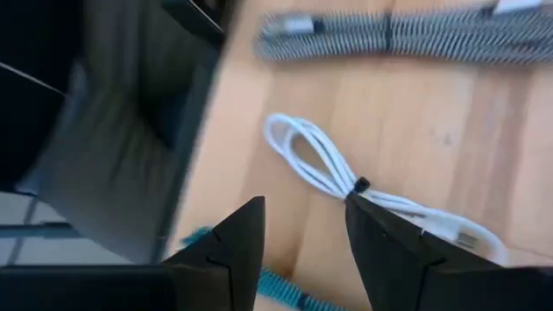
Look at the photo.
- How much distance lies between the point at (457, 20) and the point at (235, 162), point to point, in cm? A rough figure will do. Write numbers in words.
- Fifteen centimetres
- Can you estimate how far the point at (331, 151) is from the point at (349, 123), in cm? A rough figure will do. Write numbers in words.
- Two centimetres
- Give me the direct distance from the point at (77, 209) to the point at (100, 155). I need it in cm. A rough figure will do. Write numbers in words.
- Eleven centimetres
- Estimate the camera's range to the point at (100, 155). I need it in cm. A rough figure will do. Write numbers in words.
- Fifty-three centimetres
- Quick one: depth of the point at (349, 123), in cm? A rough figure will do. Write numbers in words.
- Sixteen centimetres
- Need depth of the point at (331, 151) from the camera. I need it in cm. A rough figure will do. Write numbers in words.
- Sixteen centimetres
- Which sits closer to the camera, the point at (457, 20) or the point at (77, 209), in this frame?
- The point at (457, 20)
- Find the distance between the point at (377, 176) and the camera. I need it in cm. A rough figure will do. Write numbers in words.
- Fifteen centimetres
